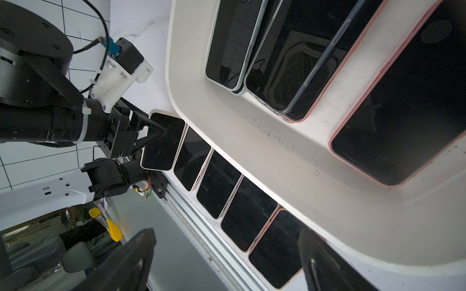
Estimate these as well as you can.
[request] How far the fingers are from the phone @ (161,150)?
A. 75.5 cm
B. 35.7 cm
C. 109.8 cm
D. 51.9 cm
[reply] B
